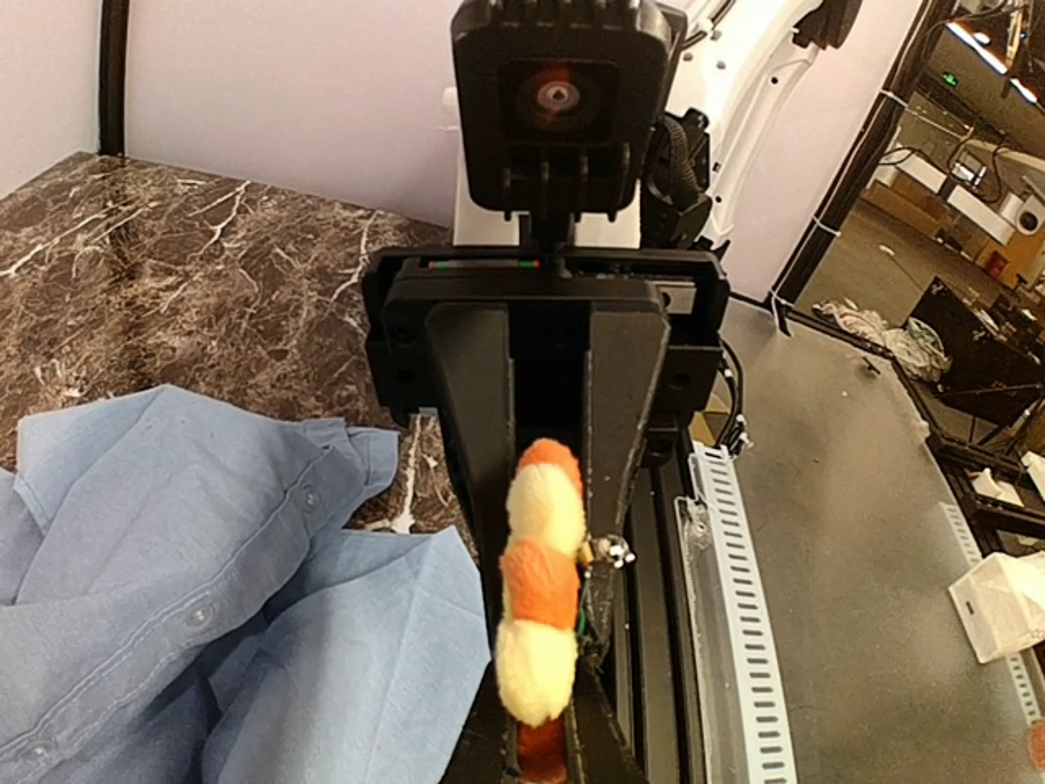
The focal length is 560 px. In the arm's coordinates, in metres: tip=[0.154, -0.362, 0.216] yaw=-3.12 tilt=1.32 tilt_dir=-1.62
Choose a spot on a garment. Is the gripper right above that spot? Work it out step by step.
Garment: pixel (201, 629)
Spot straight below the gripper: (527, 686)
Gap right in the picture ≈ -0.095 m
Gap up in the picture ≈ 0.042 m
Picture right, in the arm's axes = (cos(yaw), sin(yaw)) = (cos(-3.12), sin(-3.12)) = (-1.000, -0.022)
Picture up, in the arm's axes = (-sin(yaw), cos(yaw)) = (0.022, -1.000)
Move = gap right × picture right + gap up × picture up = -0.095 × (-1.000, -0.022) + 0.042 × (0.022, -1.000) = (0.096, -0.040) m
Target = tip + move = (0.154, -0.362) + (0.096, -0.040) = (0.250, -0.402) m
Length of the move = √(0.096² + (-0.040)²) = 0.104 m
Lined up (within 0.02 m)? 0.104 ≥ 0.02, so no
